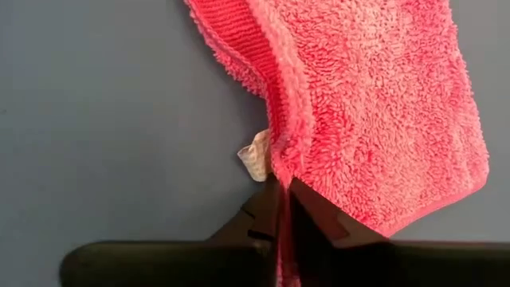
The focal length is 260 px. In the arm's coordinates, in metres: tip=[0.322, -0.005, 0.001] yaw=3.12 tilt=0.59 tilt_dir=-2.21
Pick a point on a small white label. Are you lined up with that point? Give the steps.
Small white label: at (255, 163)
Spot straight below the gripper: (272, 186)
Offset right in the picture ~ -0.011 m
Offset up in the picture ~ 0.011 m
Picture right, in the arm's axes = (cos(yaw), sin(yaw)) = (cos(3.12), sin(3.12)) = (-1.000, 0.022)
Picture up, in the arm's axes = (-sin(yaw), cos(yaw)) = (-0.022, -1.000)
Move = offset right * picture right + offset up * picture up = -0.011 * (-1.000, 0.022) + 0.011 * (-0.022, -1.000) = (0.011, -0.011) m
Target = tip + move = (0.322, -0.005) + (0.011, -0.011) = (0.333, -0.016) m
Distance to move = sqrt(0.011**2 + (-0.011)**2) = 0.016 m
Lined up (within 0.02 m)? 0.016 < 0.02, so yes
